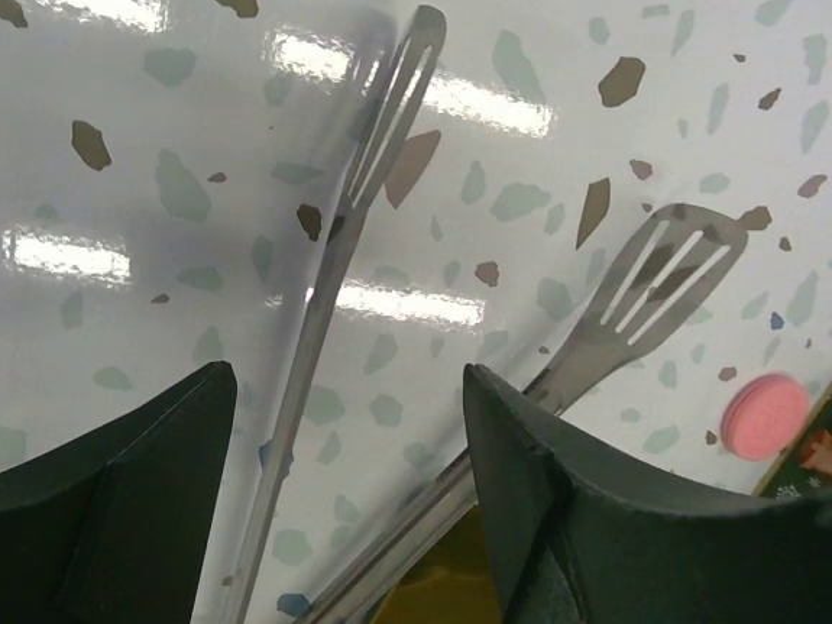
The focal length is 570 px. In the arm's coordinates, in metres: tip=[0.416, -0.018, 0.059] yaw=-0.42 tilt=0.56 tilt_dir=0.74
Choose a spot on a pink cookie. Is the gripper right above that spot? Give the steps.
Pink cookie: at (766, 414)
Where the gripper would land: (318, 310)
Offset right in the image ≈ 0.213 m
Offset up in the image ≈ -0.072 m
Image right, in the arm's axes = (cos(yaw), sin(yaw)) = (cos(-0.42), sin(-0.42)) = (0.913, -0.408)
Image up, in the arm's axes = (-sin(yaw), cos(yaw)) = (0.408, 0.913)
Move = offset right × image right + offset up × image up = 0.213 × (0.913, -0.408) + (-0.072) × (0.408, 0.913) = (0.165, -0.153) m
Goal = tip + move = (0.416, -0.018) + (0.165, -0.153) = (0.581, -0.171) m
Length of the move = √(0.165² + (-0.153)²) = 0.225 m
Lined up (within 0.02 m)? 0.225 ≥ 0.02, so no
